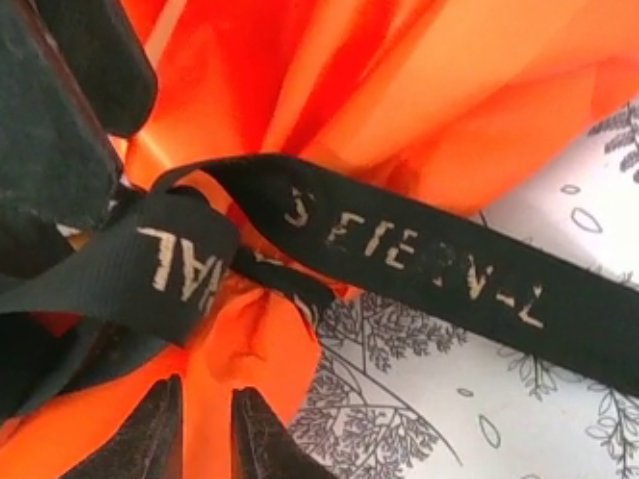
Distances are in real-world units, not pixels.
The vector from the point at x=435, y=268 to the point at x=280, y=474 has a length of 95 millimeters.
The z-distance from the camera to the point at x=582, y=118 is 192 millimeters.
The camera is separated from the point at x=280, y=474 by 95 millimeters.
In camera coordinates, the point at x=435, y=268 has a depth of 182 millimeters.
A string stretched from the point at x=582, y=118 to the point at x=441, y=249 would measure 47 millimeters.
